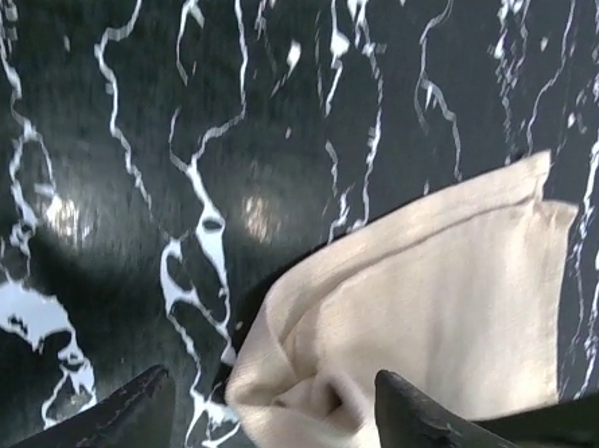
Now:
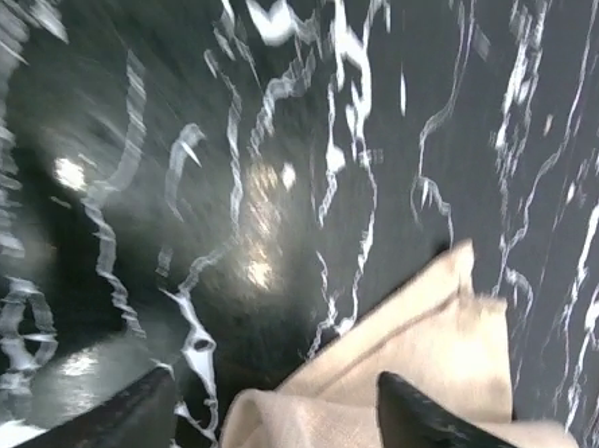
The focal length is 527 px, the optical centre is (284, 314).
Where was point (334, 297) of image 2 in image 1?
[345, 192]
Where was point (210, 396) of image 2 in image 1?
[222, 284]
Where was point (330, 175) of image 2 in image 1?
[335, 61]
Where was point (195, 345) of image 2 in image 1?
[206, 224]
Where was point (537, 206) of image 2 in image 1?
[539, 128]
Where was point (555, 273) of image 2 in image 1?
hidden
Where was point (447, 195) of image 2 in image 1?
[451, 102]
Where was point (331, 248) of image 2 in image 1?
[339, 139]
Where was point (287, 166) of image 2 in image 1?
[292, 43]
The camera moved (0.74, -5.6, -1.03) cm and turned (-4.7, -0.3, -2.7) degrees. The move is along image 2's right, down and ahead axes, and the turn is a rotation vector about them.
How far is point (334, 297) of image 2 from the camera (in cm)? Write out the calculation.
In image 1: (345, 192)
Lens distortion: small
Corrected for the turn = (345, 192) rotated by (4.7, 0.3, 2.7) degrees = (356, 149)
Shift in y = 149 − 297 = -148 px
Pixels from centre = 149 − 314 = -165 px
Depth = (focal length × move down − pixels from centre × move ahead) / shift = (527 × (-5.6) − (-165) × (-1.03)) / (-148) = (-2951.2 − 169.95) / (-148) = -3121.15 / (-148) = 21.1 cm
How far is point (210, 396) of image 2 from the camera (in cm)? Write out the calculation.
In image 1: (222, 284)
Lens distortion: small
Corrected for the turn = (222, 284) rotated by (4.7, 0.3, 2.7) degrees = (227, 238)
Shift in y = 238 − 396 = -158 px
Pixels from centre = 238 − 314 = -76 px
Depth = (focal length × move down − pixels from centre × move ahead) / shift = (527 × (-5.6) − (-76) × (-1.03)) / (-158) = (-2951.2 − 78.28) / (-158) = -3029.48 / (-158) = 19.2 cm
